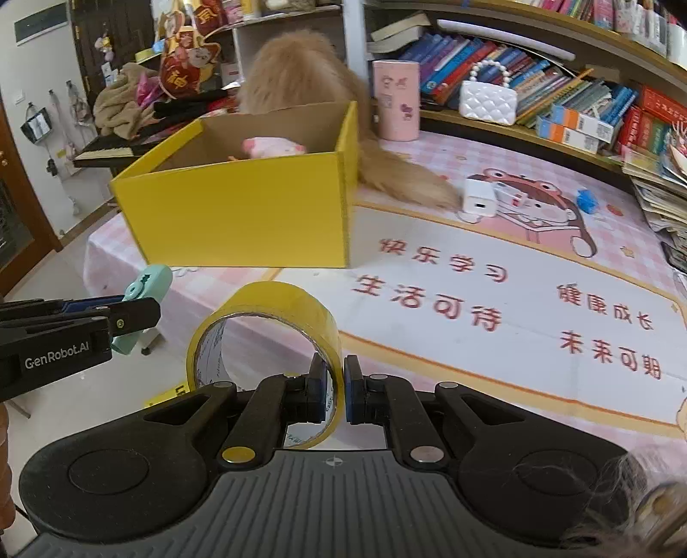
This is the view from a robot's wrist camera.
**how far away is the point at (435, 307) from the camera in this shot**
Approx. 10.6 inches

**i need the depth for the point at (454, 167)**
Approx. 18.8 inches

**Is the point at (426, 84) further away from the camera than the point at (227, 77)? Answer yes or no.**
No

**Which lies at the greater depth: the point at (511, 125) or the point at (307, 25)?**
The point at (307, 25)

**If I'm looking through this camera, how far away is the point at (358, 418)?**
Approx. 3.6 inches

